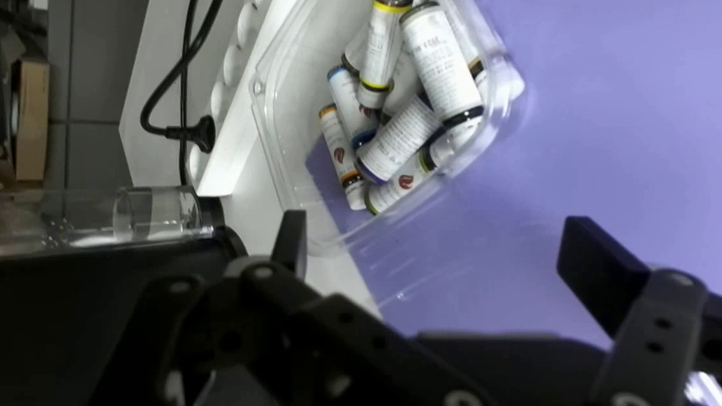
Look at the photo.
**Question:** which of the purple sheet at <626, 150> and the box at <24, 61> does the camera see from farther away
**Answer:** the box

